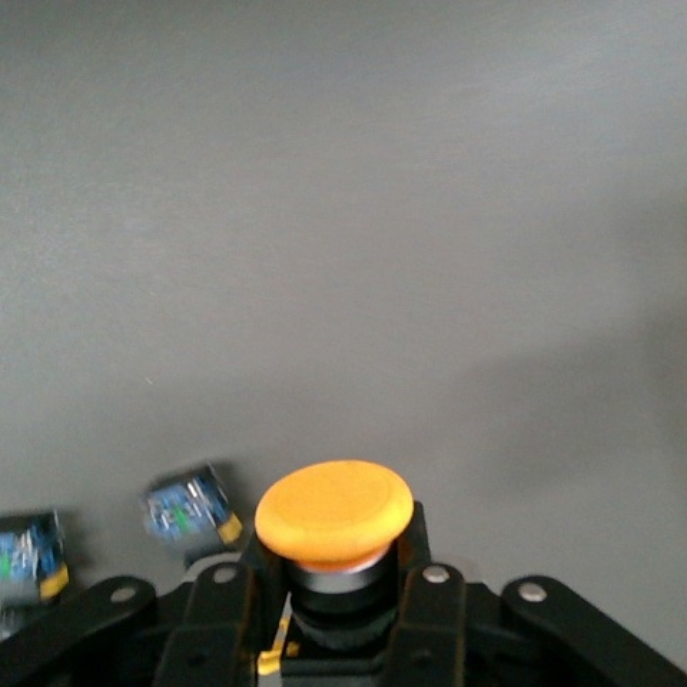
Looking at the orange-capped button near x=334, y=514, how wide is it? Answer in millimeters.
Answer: roughly 39 mm
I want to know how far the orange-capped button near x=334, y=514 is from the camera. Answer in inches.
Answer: roughly 5.2 in
